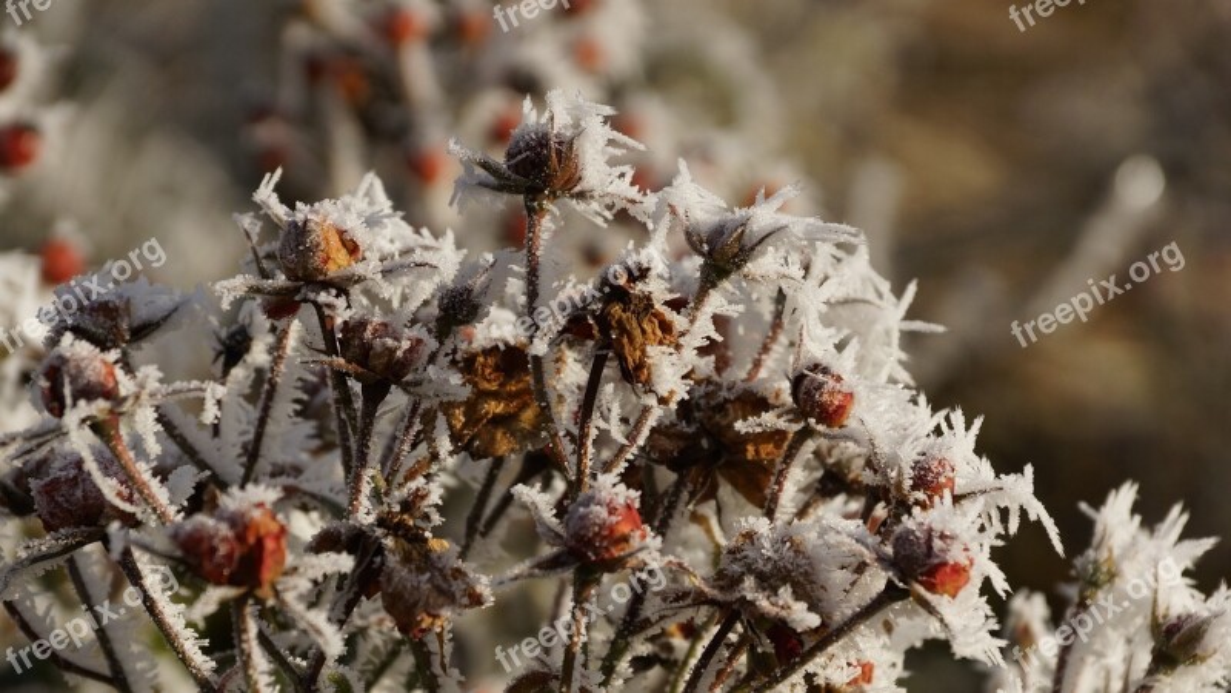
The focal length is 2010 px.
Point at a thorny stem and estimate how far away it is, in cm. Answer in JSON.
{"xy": [533, 302], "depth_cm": 26.6}
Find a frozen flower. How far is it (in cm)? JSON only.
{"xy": [559, 159], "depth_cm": 26.7}
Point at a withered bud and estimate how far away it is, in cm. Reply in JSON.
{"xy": [234, 547], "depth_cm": 23.1}
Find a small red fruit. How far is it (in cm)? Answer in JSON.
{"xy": [603, 527], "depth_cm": 24.1}
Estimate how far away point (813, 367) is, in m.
0.270
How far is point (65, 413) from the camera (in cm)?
24.6
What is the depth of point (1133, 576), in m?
0.302
